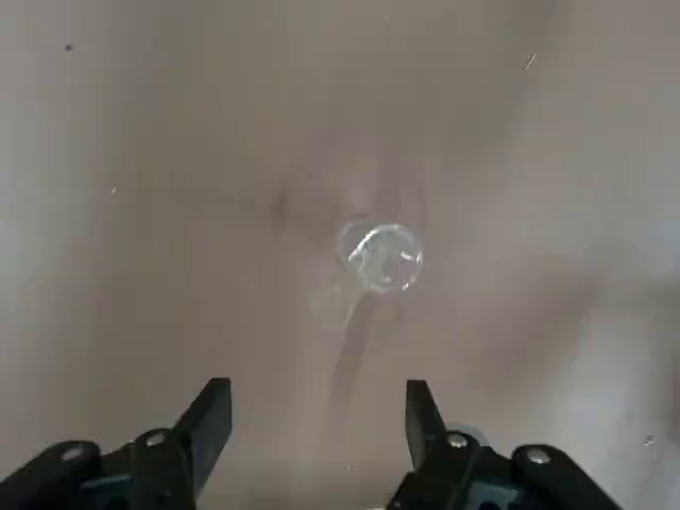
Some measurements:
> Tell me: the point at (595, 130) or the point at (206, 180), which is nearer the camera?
The point at (206, 180).
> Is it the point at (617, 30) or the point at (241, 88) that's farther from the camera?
It would be the point at (617, 30).
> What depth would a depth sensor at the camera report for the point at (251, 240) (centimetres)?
I'd say 30.9 cm.
